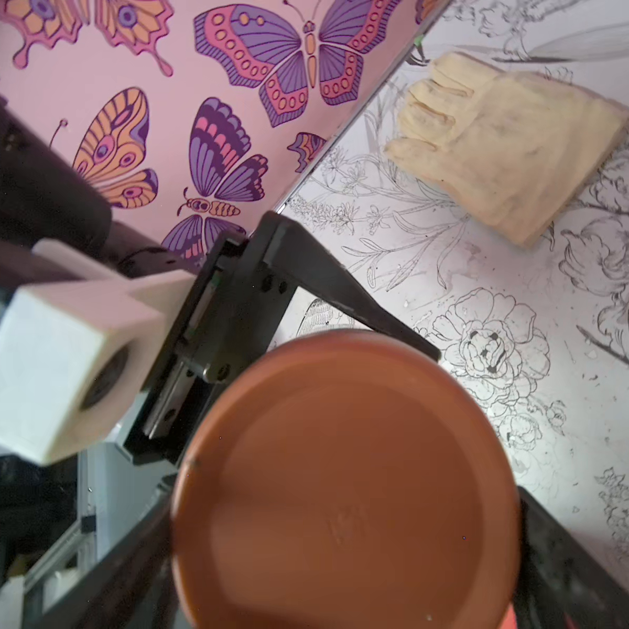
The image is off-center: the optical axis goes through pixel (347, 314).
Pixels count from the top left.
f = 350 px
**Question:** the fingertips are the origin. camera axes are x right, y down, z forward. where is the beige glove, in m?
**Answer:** 0.166, -0.211, 0.262

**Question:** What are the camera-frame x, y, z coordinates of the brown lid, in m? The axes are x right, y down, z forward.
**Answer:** 0.000, 0.041, 0.080

